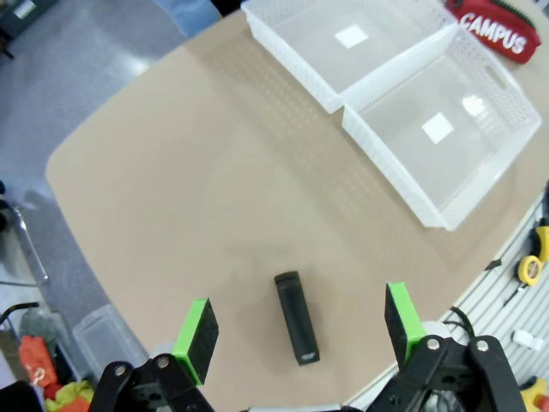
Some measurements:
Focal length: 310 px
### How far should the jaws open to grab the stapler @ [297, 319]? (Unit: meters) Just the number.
0.030

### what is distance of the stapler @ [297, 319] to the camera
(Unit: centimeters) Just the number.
36.0

